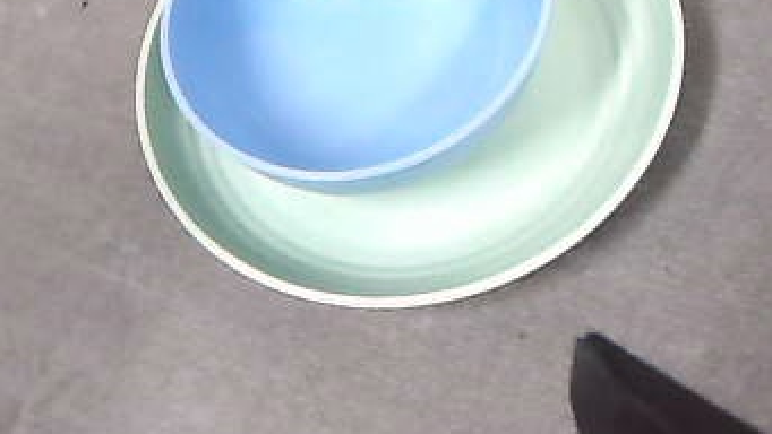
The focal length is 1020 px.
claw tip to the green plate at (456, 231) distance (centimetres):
24.4
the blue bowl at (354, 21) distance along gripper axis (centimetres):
29.6
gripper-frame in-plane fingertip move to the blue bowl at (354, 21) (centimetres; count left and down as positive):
(-3.4, 3.8)
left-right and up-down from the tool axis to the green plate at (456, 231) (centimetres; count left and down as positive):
(-6.5, 9.2)
